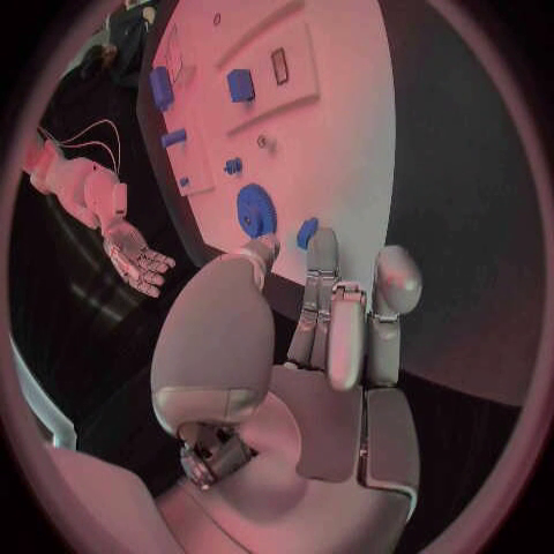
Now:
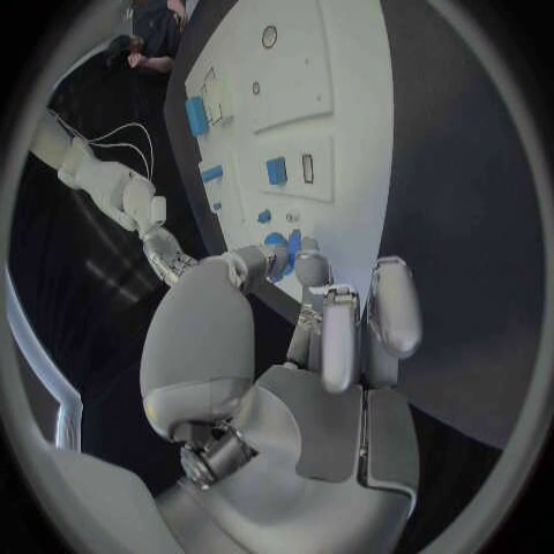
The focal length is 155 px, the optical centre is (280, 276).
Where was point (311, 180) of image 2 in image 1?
[285, 78]
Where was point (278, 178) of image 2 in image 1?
[243, 94]
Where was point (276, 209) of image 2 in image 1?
[246, 149]
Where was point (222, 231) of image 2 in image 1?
[194, 217]
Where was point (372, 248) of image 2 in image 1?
[383, 145]
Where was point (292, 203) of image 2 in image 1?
[265, 128]
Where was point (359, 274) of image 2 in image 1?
[370, 194]
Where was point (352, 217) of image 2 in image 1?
[348, 108]
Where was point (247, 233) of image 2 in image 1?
[218, 201]
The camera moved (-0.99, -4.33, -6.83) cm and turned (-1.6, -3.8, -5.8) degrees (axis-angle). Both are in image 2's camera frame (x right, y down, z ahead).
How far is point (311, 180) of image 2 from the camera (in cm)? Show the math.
Same point in image 1: (285, 78)
Lens distortion: too large to triangulate
Depth by eye ≈ 14.5 cm
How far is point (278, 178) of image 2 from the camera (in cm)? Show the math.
Same point in image 1: (243, 94)
Lens distortion: too large to triangulate
Depth by eye ≈ 15.8 cm
